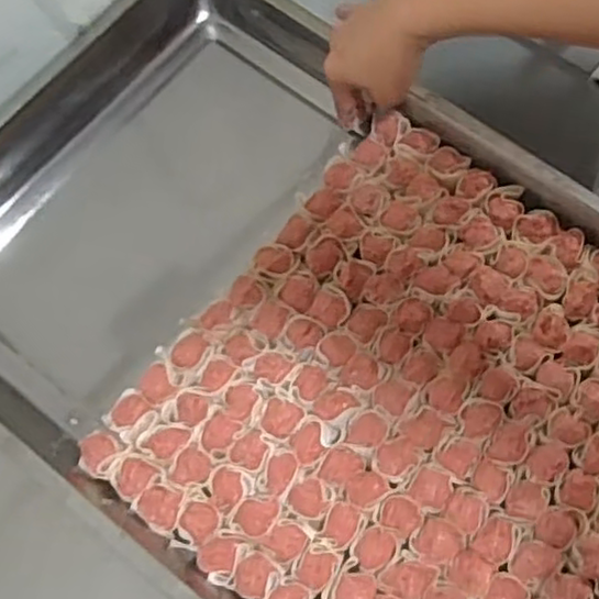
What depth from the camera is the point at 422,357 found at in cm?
51.3

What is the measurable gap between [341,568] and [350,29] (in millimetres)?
353

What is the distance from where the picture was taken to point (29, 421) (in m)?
0.581

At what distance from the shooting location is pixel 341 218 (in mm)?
557

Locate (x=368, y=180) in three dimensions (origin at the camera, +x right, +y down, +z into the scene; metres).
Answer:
(0.059, -0.091, 0.573)

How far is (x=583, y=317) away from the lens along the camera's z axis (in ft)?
1.627

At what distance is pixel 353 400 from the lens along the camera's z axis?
0.509 meters

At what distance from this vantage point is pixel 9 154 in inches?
26.47

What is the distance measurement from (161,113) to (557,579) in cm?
63.6

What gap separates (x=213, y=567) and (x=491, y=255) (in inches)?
11.41

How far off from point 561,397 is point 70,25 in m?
0.485

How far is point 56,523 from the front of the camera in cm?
52.5

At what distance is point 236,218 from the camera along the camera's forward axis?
955 mm

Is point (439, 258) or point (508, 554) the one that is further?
point (439, 258)

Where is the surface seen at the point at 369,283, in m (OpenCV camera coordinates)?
(0.056, -0.011, 0.539)

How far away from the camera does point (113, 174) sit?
2.885 ft

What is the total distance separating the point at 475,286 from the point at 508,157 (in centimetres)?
10.7

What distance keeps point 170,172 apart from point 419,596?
591 millimetres

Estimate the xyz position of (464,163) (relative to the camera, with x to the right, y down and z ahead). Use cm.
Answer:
(13.1, -10.6, 55.8)
